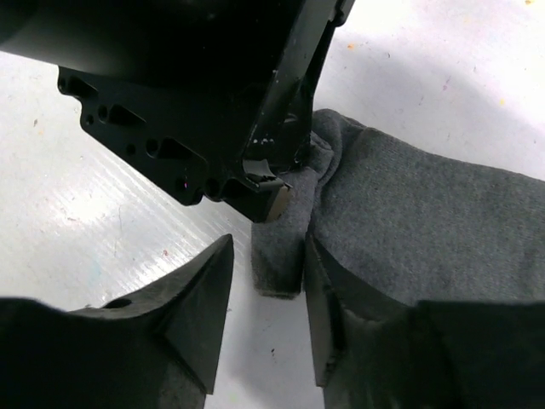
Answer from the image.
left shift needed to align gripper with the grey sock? No
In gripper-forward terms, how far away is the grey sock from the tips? 1.8 cm
